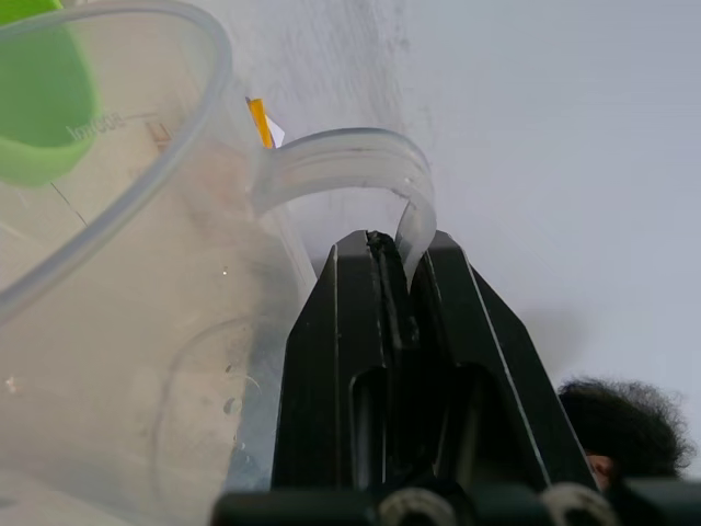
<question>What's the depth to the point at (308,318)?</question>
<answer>about 6.5 cm</answer>
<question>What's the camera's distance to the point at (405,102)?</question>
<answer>about 68.5 cm</answer>
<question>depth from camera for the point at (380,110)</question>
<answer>about 68.6 cm</answer>
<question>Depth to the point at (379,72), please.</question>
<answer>about 65.8 cm</answer>
